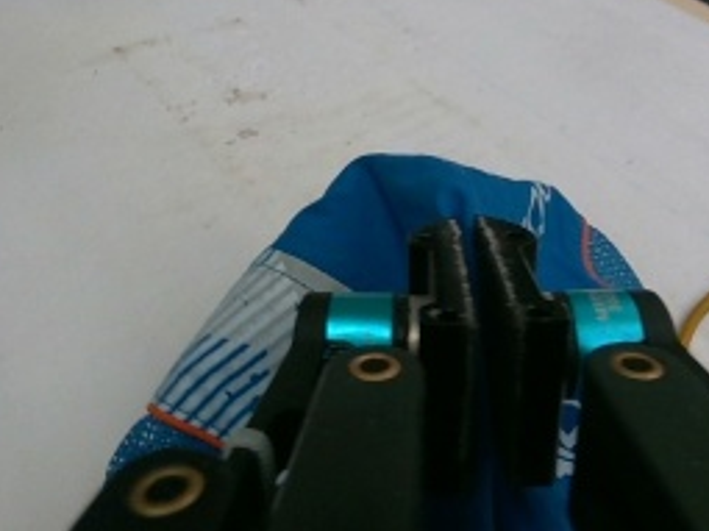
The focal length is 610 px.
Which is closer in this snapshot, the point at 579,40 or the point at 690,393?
the point at 690,393

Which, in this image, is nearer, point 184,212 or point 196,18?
point 184,212

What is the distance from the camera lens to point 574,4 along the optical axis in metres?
0.410

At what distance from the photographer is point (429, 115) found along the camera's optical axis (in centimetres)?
30.5

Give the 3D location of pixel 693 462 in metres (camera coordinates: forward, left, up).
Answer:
(0.052, -0.030, -0.018)

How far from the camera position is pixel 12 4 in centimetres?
34.8

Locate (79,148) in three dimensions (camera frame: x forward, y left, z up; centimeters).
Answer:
(27.0, 11.8, 5.1)

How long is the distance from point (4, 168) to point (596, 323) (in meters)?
0.255

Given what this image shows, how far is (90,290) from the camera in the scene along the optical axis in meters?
0.220

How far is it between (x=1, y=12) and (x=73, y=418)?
0.863ft

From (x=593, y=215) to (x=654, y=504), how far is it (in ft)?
0.757

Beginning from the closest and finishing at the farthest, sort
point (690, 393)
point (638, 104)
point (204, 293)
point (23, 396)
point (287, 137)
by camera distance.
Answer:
point (690, 393) → point (23, 396) → point (204, 293) → point (287, 137) → point (638, 104)

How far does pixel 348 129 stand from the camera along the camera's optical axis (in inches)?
11.52

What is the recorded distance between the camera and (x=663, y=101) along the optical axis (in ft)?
1.092

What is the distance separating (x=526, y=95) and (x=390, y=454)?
30.6 centimetres

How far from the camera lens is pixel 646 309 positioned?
0.268 feet

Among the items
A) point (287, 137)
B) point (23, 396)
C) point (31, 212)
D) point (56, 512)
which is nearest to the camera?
point (56, 512)

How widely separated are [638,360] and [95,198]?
0.756ft

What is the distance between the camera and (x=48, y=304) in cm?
21.5

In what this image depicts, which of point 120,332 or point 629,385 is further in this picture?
point 120,332

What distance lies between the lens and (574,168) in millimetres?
285

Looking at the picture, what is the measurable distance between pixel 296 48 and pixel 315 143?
86mm

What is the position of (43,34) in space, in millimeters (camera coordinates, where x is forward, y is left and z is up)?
(328, 164, 122)
